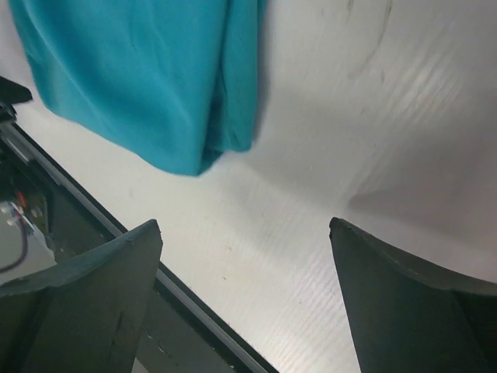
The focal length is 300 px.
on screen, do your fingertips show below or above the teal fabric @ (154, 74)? Below.
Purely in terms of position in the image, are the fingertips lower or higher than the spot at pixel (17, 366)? Higher.
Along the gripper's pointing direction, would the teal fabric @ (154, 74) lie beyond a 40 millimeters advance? Yes.
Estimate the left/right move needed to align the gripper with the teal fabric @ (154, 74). Left: 54 millimeters.
